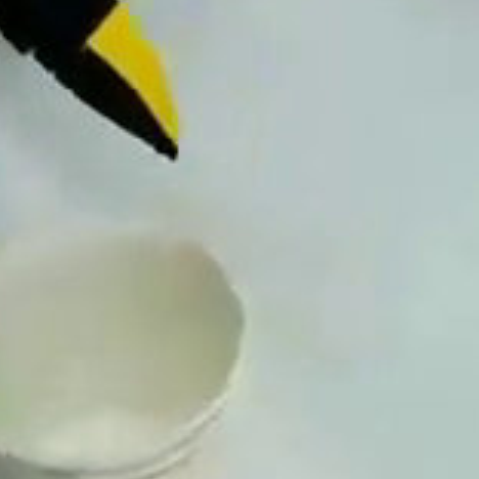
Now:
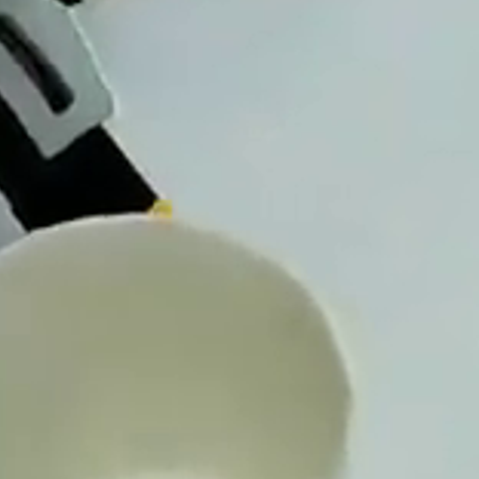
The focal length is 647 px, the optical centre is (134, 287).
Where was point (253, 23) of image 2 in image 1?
[243, 11]
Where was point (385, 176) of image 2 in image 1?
[376, 102]
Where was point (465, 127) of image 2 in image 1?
[417, 73]
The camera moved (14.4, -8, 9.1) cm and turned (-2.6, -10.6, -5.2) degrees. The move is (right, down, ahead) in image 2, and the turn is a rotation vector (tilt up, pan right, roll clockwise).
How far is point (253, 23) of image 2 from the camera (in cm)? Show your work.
Match in image 1: (243, 11)
Lens distortion: too large to triangulate
Depth ≈ 43.6 cm
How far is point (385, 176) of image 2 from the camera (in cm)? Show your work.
Match in image 1: (376, 102)
Lens distortion: too large to triangulate
Depth ≈ 30.3 cm
